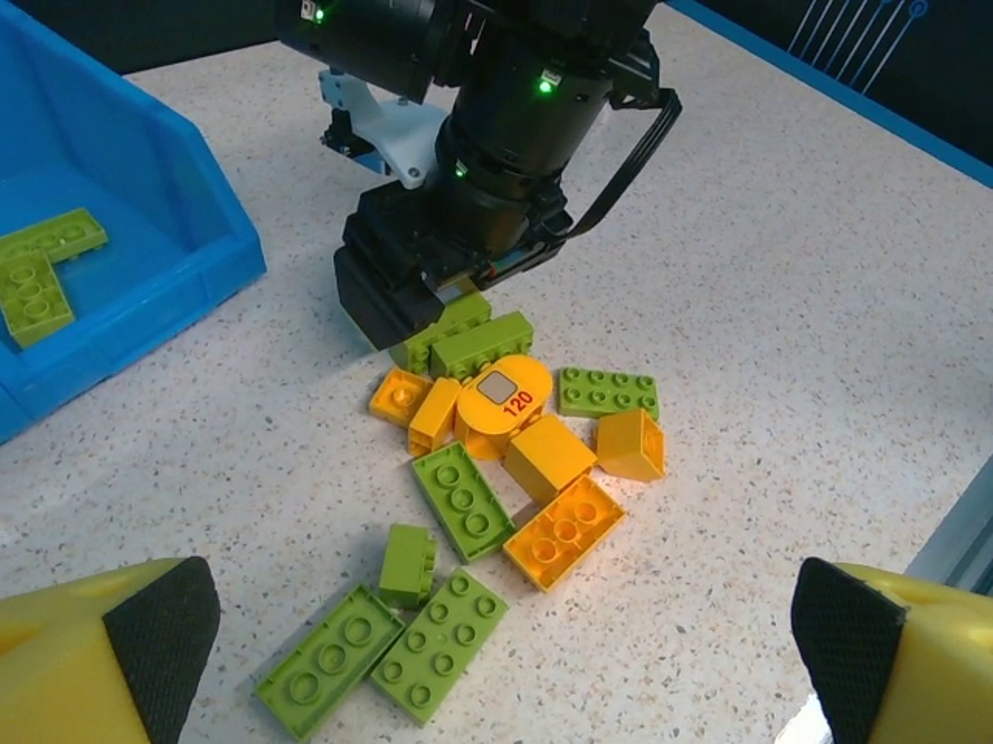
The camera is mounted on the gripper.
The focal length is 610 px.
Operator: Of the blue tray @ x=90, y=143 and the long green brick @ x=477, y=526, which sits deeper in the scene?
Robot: blue tray
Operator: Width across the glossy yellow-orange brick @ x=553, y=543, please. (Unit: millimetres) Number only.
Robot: 32
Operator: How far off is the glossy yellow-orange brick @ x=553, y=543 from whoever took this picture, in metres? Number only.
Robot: 0.308
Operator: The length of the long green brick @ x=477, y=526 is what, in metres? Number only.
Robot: 0.063
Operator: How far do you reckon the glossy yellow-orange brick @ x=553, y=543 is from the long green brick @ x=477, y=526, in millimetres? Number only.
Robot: 43
